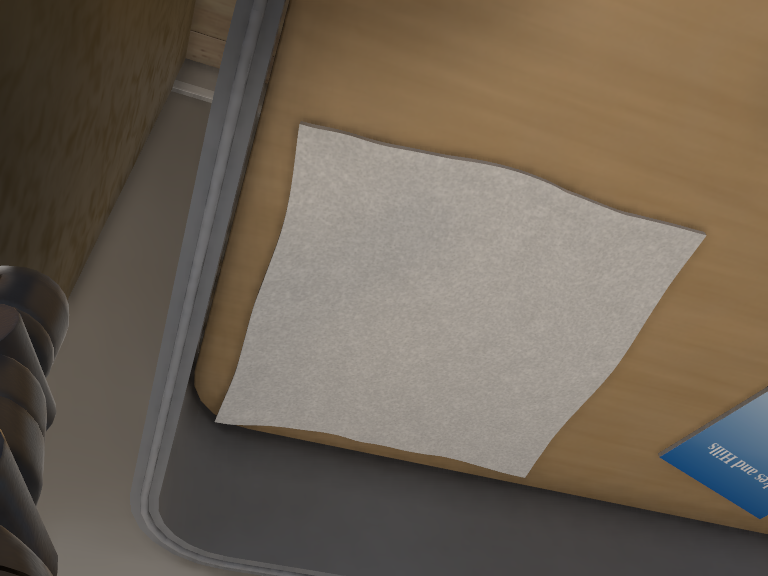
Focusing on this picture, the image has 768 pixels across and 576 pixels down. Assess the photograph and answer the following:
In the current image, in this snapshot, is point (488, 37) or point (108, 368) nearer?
point (488, 37)

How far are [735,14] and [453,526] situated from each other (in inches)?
18.44

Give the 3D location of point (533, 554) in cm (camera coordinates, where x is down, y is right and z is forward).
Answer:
(24.6, 13.8, 67.0)

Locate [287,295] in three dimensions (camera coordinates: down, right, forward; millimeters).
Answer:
(6, -74, 560)

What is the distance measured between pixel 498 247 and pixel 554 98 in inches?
4.62

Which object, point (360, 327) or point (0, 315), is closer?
point (0, 315)

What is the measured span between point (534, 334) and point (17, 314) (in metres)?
0.511

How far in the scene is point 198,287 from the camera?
397mm

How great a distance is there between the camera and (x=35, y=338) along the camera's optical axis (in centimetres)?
11.8

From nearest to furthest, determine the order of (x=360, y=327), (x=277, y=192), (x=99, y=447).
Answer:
1. (x=277, y=192)
2. (x=360, y=327)
3. (x=99, y=447)

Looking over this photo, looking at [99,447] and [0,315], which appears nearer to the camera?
[0,315]

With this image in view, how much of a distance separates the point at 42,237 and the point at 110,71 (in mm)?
185

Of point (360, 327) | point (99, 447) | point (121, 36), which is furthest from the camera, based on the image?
point (121, 36)

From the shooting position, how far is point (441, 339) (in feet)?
1.942

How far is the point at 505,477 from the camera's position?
2.355 feet

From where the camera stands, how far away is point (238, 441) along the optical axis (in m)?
0.654

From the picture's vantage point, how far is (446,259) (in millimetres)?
540

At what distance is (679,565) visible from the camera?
71.9 centimetres

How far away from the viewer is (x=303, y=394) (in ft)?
2.071

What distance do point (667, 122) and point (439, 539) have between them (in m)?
0.398

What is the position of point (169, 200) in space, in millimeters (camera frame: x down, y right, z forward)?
(-112, -275, 932)

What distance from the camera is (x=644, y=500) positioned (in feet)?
2.449

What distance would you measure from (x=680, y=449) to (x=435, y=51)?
0.457 meters
